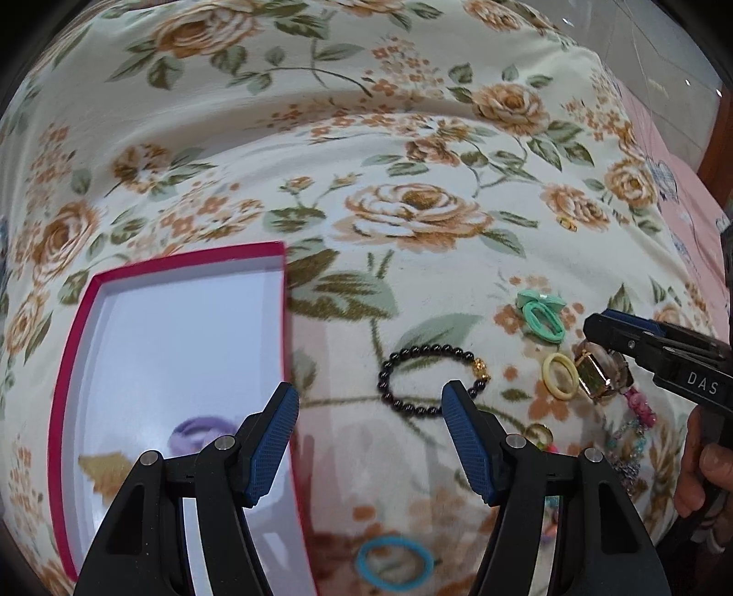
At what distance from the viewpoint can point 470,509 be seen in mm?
126

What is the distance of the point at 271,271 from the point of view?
22.4 cm

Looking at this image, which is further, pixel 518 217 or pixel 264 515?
pixel 518 217

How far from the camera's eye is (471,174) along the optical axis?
0.332 meters

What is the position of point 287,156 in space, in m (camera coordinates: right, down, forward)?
(-0.112, -0.210, 0.325)

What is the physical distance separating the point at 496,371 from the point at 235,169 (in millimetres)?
379

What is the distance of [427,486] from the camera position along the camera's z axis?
0.137m

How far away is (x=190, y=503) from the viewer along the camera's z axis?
0.386ft

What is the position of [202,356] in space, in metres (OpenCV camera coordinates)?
(-0.122, 0.031, 0.176)

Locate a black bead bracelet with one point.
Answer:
[426, 381]

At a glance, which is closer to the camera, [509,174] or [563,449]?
[563,449]

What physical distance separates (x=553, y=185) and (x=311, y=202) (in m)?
0.380

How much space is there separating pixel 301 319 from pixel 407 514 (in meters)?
0.152

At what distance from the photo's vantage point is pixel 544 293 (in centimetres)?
22.3

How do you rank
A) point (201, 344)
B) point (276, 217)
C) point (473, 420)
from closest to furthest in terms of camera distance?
1. point (473, 420)
2. point (201, 344)
3. point (276, 217)

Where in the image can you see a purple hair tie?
(197, 433)

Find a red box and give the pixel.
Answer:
(69,349)

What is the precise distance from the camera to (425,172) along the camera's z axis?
0.321 m

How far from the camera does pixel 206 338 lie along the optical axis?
0.185 metres

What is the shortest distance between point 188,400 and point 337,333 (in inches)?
4.66

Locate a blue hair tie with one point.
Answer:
[394, 566]
